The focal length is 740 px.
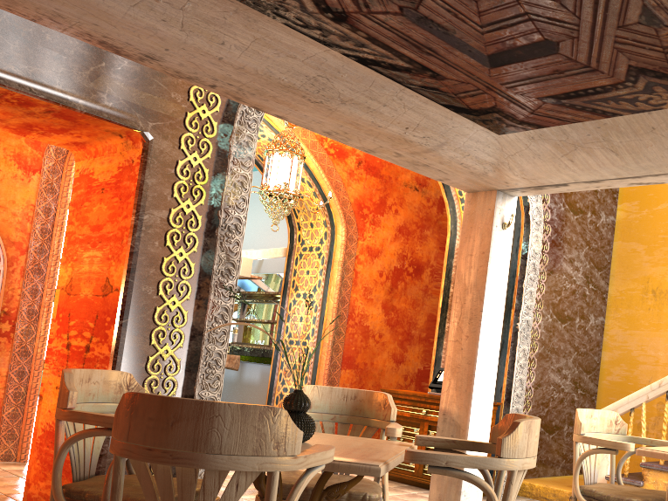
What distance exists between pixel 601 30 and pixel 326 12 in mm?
973

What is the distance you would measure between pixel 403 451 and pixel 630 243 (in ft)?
22.8

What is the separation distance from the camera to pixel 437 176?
14.4 feet

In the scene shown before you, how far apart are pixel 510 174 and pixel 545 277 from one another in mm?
4651

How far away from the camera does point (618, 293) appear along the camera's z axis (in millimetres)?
9297

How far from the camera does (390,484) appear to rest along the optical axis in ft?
26.7

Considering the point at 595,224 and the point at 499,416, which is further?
the point at 595,224

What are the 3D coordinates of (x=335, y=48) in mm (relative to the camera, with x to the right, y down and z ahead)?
(6, -794, 3073)

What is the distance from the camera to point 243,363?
12.9 m

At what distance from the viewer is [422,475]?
8.07 metres

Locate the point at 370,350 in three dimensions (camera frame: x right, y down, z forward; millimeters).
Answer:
(571, 1477, 10996)

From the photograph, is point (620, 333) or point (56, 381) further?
point (620, 333)

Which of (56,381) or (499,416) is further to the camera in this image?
(499,416)

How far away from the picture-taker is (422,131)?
12.2ft

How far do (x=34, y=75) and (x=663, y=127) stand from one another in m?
3.72

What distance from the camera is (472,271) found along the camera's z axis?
451cm

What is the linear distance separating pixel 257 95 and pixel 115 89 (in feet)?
7.01

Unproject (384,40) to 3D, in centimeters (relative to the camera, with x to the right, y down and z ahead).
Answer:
(19, -79, 292)

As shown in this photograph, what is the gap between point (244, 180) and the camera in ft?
18.9

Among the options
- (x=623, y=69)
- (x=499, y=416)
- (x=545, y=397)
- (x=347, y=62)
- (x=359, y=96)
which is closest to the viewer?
(x=623, y=69)

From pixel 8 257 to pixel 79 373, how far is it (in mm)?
4676

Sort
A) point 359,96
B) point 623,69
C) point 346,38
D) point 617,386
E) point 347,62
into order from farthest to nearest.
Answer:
point 617,386
point 359,96
point 347,62
point 346,38
point 623,69

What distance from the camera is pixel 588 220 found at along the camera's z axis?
9.11 metres
